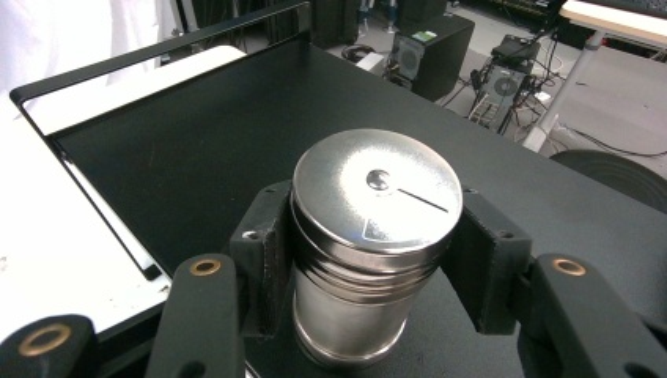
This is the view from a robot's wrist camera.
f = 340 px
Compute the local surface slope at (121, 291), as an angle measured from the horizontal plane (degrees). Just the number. 1
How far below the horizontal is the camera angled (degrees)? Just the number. 47
